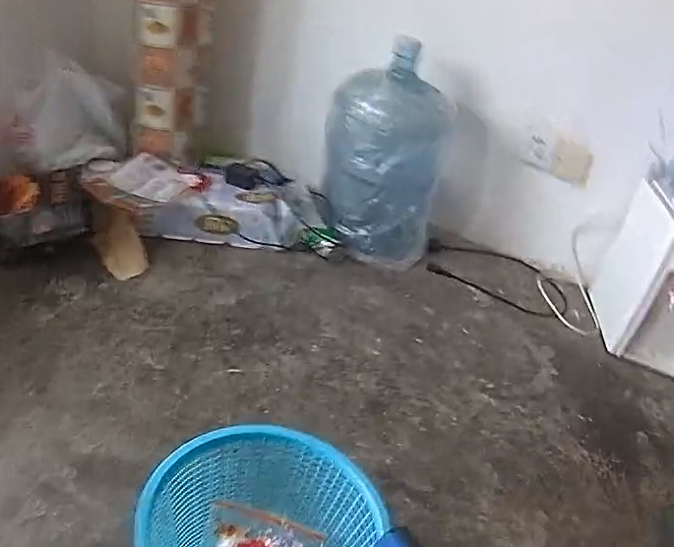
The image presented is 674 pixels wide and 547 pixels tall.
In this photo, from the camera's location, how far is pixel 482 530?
85.0 cm

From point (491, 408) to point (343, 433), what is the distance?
30.9cm

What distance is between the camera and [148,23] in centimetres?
117.4

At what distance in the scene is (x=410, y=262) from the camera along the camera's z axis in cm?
139.7

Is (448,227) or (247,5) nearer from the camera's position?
(247,5)

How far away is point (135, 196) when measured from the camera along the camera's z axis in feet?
3.863

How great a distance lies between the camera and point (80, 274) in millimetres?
1103

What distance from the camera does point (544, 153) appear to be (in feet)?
4.604

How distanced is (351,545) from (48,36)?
4.071ft

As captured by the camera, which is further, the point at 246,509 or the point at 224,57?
the point at 224,57

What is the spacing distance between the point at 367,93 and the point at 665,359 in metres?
0.914

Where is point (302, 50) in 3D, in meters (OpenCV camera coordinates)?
(-0.054, -0.525, 1.369)

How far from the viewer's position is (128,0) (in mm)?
1340

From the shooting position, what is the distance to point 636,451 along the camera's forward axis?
1.093 metres

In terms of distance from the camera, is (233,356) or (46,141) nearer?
(233,356)

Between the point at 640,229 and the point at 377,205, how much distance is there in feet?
2.073

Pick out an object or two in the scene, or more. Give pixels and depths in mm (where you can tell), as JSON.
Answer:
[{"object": "blue plastic basket", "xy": [344, 510], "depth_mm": 625}, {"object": "water bottle", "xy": [384, 155]}]

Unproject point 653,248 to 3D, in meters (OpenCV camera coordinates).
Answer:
(0.719, -0.086, 1.230)
